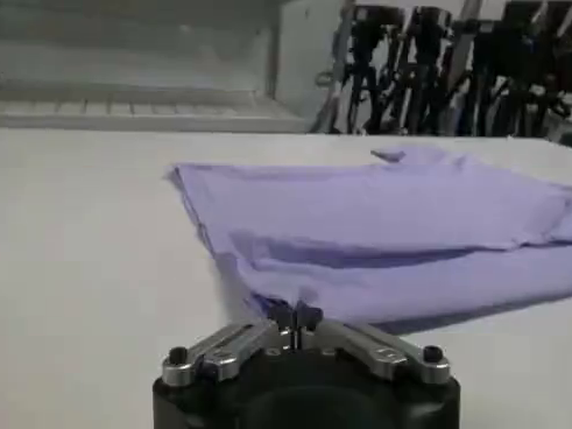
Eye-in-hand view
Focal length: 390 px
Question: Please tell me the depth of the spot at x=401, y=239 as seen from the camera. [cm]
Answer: Around 37.6 cm.

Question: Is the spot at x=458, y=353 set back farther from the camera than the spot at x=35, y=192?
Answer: No.

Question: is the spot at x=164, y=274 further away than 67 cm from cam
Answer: No.

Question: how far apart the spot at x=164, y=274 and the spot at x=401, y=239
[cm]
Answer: About 22.3 cm.

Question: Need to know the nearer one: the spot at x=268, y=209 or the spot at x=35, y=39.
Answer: The spot at x=268, y=209 is the nearer one.

